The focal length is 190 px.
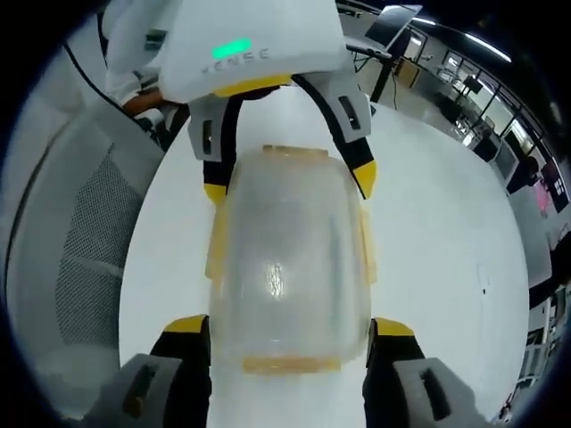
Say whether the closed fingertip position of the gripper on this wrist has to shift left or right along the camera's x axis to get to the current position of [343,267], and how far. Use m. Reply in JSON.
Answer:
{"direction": "right", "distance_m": 0.039}

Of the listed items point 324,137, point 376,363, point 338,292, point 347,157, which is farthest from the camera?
point 324,137

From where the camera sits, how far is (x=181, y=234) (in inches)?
7.81

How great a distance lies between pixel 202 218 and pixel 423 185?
0.362 meters

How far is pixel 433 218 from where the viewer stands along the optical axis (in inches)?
9.52

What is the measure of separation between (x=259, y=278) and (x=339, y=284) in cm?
6.8

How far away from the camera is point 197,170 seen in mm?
239

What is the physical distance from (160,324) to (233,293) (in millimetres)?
107

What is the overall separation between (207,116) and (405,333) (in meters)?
0.189

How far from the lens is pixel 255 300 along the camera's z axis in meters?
0.143

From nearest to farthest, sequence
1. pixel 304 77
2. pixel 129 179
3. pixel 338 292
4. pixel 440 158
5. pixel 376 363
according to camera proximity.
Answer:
pixel 376 363 < pixel 304 77 < pixel 338 292 < pixel 129 179 < pixel 440 158

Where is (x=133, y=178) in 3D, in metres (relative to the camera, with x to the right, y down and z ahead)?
(-0.232, -0.074, 0.208)

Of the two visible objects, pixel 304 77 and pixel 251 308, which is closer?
pixel 304 77

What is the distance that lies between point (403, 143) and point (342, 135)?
322mm

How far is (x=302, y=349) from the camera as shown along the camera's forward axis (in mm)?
127

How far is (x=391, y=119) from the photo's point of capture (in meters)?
0.359

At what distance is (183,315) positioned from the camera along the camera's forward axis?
0.161 m

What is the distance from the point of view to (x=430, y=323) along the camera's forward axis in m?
0.172

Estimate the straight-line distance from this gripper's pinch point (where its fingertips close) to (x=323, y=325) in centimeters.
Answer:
3.2

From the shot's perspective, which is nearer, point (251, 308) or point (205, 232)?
point (251, 308)

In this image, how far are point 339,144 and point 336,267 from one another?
0.100 metres

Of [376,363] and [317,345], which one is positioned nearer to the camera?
[376,363]

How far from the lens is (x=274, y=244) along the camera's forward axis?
162 millimetres

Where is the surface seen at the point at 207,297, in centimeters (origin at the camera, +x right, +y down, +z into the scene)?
(-8.1, 7.2, 17.3)

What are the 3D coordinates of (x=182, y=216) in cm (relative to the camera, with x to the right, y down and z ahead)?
(-12.9, -1.4, 20.8)

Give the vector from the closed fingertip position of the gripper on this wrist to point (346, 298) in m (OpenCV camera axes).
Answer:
(0.040, 0.005, 0.019)

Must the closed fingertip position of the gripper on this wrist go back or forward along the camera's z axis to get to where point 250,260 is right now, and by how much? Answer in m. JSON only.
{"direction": "forward", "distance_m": 0.029}
